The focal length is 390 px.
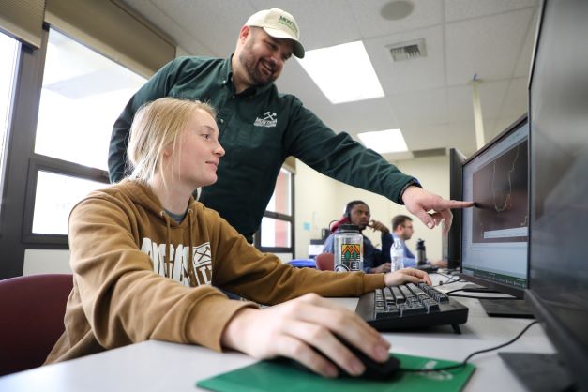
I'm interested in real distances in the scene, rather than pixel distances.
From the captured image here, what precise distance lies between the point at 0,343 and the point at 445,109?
4273 millimetres

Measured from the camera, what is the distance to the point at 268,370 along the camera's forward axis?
375 millimetres

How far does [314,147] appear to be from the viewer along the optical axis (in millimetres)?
1407

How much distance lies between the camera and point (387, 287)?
34.9 inches

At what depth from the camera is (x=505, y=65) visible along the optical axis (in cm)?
322

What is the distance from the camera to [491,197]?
35.5 inches

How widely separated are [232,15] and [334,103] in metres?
1.67

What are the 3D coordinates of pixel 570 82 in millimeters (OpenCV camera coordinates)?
(260, -107, 364)

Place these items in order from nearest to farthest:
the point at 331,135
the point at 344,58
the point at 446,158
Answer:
the point at 331,135, the point at 344,58, the point at 446,158

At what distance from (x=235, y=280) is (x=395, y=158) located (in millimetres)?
5699

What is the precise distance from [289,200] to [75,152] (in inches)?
126

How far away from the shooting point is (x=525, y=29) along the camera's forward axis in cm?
273

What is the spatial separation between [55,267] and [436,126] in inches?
166

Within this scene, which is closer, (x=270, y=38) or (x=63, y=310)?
(x=63, y=310)

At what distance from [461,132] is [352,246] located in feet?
14.1

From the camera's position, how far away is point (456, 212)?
1.34 m

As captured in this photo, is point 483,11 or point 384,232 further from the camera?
point 384,232

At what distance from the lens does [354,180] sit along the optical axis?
4.19 feet

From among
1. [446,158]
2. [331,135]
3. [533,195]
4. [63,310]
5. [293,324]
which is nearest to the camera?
[293,324]

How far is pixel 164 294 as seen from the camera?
0.46 meters

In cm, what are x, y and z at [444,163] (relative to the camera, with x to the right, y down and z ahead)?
(245, -53, 632)

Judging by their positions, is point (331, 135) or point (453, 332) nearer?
point (453, 332)

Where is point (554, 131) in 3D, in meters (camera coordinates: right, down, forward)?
(0.28, -0.07, 0.42)
